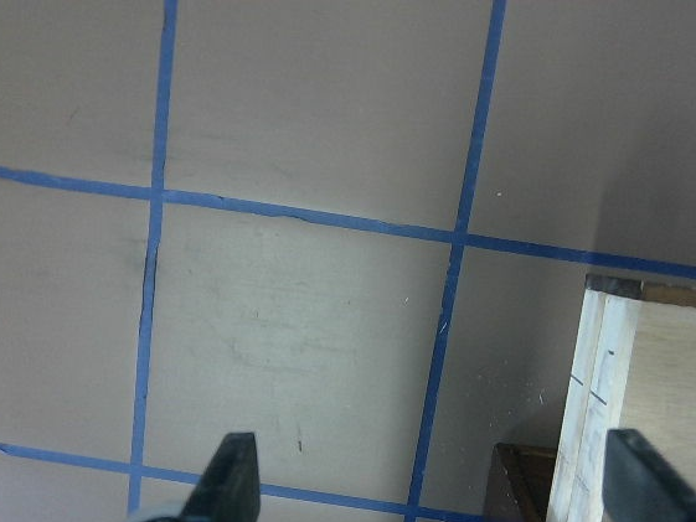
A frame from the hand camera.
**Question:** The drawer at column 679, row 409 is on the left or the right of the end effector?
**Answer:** right

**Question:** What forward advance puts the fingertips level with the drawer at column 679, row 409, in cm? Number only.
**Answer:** 15.7

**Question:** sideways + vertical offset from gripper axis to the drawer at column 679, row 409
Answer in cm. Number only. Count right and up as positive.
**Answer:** 14.6, -5.7

